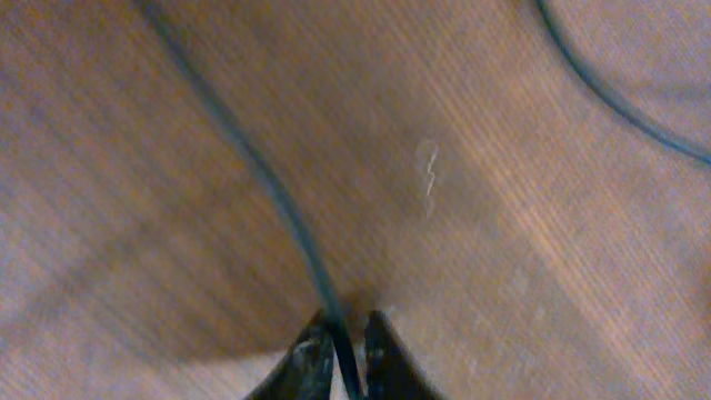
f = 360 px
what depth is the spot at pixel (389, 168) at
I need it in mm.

I'd estimate 111 millimeters.

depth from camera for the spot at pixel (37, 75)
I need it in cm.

About 9.0 centimeters from the camera.

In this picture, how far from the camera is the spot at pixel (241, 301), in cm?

I'd say 10.0 centimeters.

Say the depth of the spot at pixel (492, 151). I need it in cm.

That's 12.0 centimeters.

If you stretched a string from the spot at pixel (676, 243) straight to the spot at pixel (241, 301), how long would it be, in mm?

It's about 161 millimeters.

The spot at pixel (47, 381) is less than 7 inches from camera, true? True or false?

true

